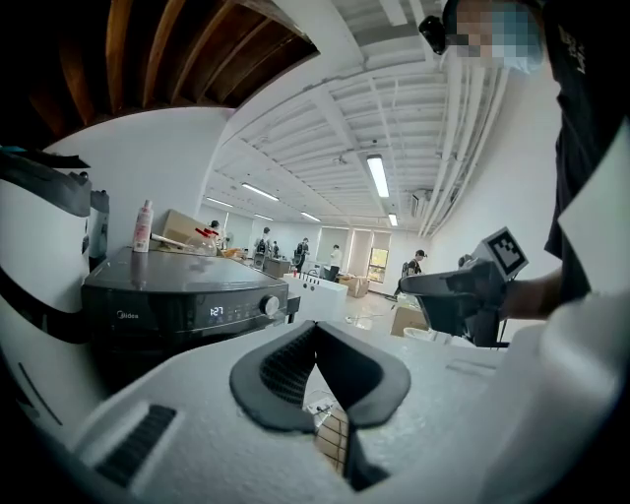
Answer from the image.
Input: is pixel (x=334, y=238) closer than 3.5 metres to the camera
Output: no
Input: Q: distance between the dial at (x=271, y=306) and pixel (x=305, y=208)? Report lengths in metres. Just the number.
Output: 4.72
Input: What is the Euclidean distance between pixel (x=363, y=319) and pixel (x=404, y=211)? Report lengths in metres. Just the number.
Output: 3.15
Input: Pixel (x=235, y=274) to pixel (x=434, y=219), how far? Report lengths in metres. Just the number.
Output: 4.12
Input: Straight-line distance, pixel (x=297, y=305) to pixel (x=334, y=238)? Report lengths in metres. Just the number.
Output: 3.80
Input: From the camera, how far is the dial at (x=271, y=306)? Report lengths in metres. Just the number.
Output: 0.47
